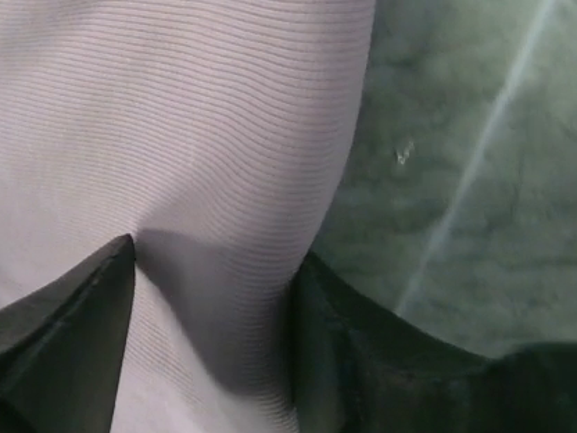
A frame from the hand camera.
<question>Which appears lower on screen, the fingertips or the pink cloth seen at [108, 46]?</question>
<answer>the fingertips</answer>
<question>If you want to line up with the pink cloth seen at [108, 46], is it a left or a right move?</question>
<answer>left</answer>
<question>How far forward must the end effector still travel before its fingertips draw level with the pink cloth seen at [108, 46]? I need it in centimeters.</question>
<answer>2.7</answer>
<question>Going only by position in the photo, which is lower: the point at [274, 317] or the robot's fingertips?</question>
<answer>the point at [274, 317]</answer>
